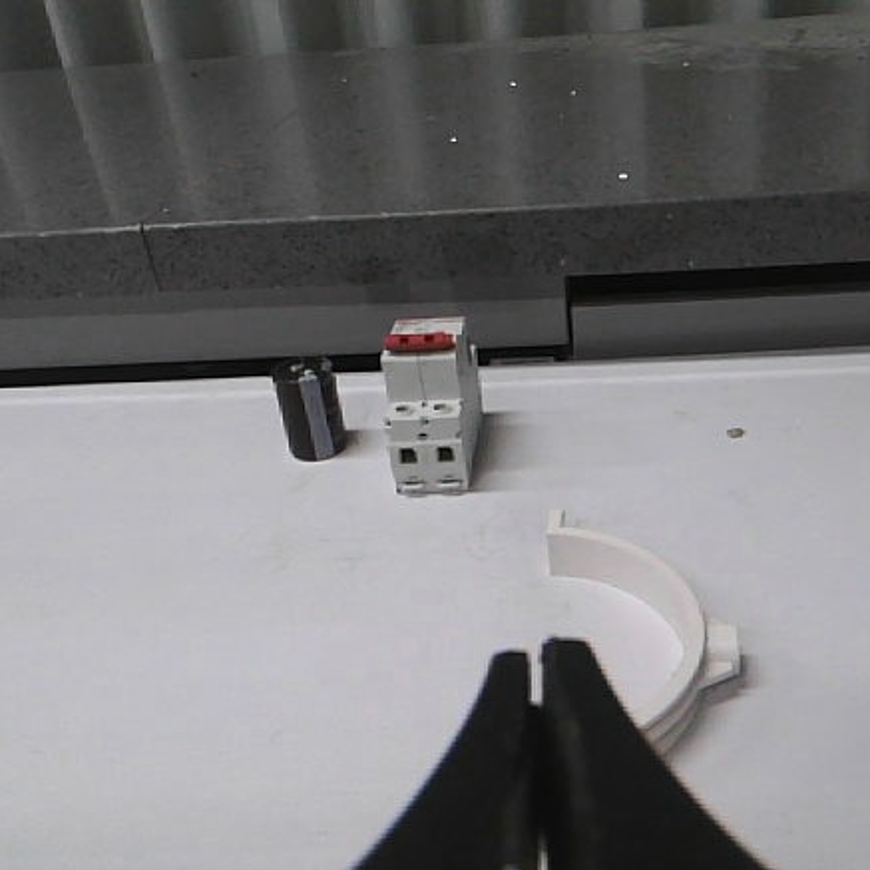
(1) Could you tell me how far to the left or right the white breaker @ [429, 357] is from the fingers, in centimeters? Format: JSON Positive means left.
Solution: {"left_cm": 5.2}
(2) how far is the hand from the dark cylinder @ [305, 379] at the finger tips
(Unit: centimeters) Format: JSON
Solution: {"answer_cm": 39.0}
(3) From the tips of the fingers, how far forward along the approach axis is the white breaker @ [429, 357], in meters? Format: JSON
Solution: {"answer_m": 0.336}
